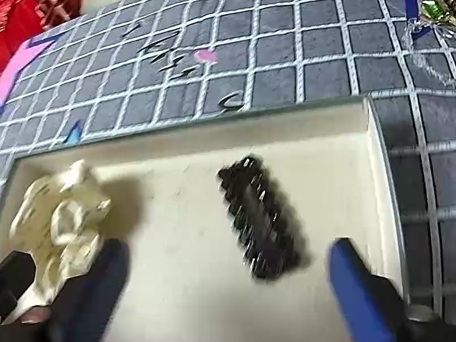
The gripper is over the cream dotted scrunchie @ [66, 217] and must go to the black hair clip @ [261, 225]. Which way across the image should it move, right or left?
right
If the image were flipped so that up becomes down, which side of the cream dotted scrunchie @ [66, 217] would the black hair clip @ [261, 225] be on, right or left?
right
